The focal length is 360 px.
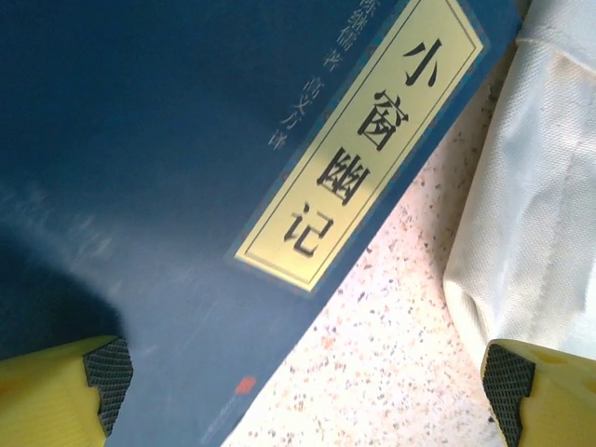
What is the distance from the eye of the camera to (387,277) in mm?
152

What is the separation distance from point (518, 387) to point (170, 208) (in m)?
0.089

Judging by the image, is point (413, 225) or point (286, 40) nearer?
point (286, 40)

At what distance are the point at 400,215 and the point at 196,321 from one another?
0.275ft

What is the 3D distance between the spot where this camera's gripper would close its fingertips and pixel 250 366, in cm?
3.8

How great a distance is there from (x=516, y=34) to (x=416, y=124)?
45 millimetres

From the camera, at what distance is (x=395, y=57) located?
9.6 cm

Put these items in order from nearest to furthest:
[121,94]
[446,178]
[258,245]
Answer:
[121,94] → [258,245] → [446,178]

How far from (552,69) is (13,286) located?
0.162 meters

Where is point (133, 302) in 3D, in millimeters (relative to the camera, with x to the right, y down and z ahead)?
(-43, 21, 95)

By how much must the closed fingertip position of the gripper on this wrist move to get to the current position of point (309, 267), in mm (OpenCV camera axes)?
(2, -20, 22)

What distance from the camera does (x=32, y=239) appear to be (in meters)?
0.078

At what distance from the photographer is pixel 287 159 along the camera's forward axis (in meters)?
0.096

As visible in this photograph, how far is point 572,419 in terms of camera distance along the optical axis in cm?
6.4

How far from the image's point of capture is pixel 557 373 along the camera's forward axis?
7.0 centimetres

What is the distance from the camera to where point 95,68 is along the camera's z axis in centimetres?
7.1

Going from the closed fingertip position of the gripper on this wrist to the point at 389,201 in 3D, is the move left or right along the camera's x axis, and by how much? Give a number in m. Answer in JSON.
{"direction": "right", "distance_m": 0.028}

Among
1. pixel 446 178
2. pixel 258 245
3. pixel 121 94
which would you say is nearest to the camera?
pixel 121 94

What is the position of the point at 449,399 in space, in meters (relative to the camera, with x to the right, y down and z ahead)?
(0.098, 0.115, 0.233)

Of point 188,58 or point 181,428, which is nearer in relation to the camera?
point 188,58

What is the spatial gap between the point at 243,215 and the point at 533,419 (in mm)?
80

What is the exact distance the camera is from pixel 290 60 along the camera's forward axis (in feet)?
0.279

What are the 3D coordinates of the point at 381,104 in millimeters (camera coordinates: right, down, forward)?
(23, -33, 101)

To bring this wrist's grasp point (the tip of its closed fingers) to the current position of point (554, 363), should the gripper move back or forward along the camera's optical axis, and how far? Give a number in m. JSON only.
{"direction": "back", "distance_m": 0.019}

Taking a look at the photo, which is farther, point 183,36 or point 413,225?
point 413,225

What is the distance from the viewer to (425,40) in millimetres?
98

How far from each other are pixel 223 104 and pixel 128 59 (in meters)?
0.021
